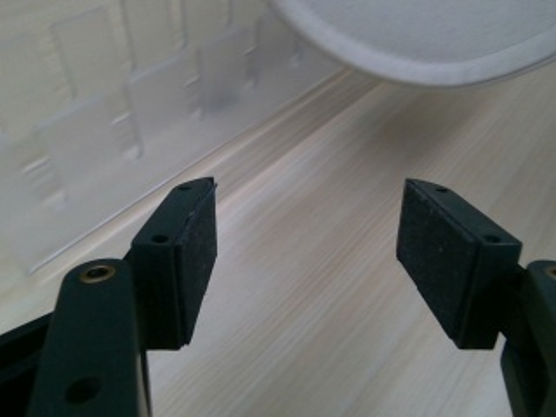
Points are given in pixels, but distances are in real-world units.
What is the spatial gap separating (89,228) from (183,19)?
144mm

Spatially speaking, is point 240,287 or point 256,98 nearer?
point 240,287

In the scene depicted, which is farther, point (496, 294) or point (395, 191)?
point (395, 191)

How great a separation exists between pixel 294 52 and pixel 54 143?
14.2 cm

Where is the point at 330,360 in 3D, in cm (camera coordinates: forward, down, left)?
(15.7, 6.4, -2.2)

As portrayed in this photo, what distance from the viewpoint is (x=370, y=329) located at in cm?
16.5

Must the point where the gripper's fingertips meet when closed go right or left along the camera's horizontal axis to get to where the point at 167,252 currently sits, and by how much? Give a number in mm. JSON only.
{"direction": "left", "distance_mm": 33}

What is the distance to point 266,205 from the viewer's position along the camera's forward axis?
0.205 metres

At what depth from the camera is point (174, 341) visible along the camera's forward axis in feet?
0.259

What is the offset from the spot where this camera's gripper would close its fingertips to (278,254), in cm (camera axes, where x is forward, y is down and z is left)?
(7.6, 2.1, 1.1)

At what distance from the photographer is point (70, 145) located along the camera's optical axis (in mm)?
153

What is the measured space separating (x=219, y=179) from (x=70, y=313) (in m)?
0.158

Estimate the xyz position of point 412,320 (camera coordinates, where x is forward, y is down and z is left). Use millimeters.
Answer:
(168, 50, -61)

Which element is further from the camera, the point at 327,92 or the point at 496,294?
the point at 327,92

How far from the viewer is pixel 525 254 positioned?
18.9cm

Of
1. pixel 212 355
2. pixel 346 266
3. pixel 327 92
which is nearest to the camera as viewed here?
pixel 212 355

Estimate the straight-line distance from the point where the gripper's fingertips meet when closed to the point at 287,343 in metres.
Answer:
0.076

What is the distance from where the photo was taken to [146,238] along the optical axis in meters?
0.074

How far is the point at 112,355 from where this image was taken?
53 mm

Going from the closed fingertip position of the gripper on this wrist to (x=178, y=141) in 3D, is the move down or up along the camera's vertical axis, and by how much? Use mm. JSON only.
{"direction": "up", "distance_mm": 37}

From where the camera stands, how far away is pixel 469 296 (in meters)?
0.076

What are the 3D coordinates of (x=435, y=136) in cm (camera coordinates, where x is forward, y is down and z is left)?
(24.0, -4.6, -10.1)

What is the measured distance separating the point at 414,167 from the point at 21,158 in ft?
0.641

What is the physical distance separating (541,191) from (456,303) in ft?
0.585

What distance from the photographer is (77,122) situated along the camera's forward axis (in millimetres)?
149

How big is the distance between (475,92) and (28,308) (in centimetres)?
30.1

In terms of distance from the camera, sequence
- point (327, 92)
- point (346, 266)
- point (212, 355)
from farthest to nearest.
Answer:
point (327, 92) → point (346, 266) → point (212, 355)
